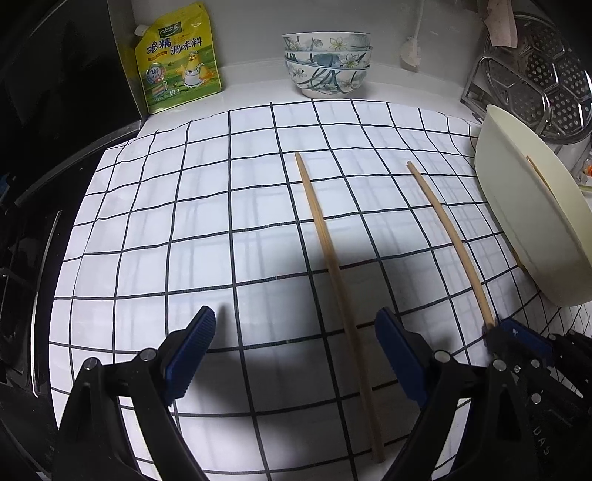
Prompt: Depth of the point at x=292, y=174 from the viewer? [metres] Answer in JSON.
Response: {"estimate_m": 0.181}

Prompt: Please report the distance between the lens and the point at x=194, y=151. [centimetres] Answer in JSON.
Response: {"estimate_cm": 19.3}

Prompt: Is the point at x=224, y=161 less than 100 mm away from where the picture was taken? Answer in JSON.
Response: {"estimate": false}

